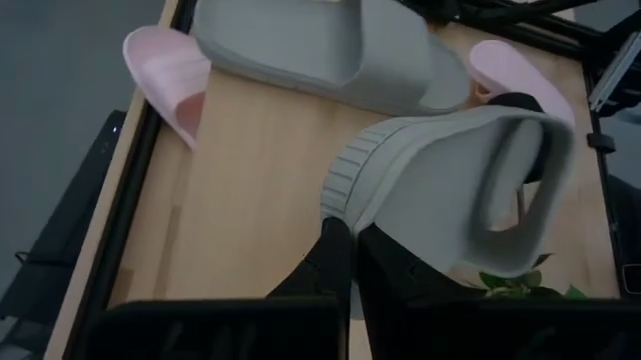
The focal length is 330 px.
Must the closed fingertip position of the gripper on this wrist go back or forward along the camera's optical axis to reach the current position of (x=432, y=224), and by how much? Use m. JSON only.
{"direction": "forward", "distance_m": 0.038}

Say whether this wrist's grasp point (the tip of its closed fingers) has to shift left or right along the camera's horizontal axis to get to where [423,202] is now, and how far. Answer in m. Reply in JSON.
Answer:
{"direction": "right", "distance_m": 0.033}

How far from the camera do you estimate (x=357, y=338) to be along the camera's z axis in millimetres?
250

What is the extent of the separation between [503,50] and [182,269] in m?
0.543

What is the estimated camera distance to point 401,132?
115mm

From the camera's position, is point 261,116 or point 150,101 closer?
point 261,116

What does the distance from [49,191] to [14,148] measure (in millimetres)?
197

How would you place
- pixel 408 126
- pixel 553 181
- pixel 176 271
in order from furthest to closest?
pixel 176 271, pixel 553 181, pixel 408 126

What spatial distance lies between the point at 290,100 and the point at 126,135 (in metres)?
0.229

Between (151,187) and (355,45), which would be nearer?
(355,45)

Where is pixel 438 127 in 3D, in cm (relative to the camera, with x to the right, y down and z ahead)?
(4.3, -2.1, 12.1)

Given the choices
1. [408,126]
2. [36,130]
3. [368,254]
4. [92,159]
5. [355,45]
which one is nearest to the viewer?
[368,254]

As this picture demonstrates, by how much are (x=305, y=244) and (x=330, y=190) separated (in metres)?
0.163

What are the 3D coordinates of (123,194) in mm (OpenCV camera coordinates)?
(-223, 13, 359)

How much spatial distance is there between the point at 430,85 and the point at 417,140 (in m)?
0.195

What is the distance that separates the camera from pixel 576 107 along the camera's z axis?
623 millimetres

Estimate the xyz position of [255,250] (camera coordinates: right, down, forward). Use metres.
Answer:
(-0.052, 0.052, 0.249)

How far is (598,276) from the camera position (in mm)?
517

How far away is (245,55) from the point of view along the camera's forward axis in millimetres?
264

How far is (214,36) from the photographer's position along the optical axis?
10.19 inches

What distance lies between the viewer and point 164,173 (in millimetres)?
389

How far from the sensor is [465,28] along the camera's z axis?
60.1cm

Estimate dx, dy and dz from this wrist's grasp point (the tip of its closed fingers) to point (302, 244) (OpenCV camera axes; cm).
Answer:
(-2.6, 3.0, 15.0)

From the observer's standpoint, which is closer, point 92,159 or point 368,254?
point 368,254

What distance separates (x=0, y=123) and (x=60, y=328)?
122.1cm

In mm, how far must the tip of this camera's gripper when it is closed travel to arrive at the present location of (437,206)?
57

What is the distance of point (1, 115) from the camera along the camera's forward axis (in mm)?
1125
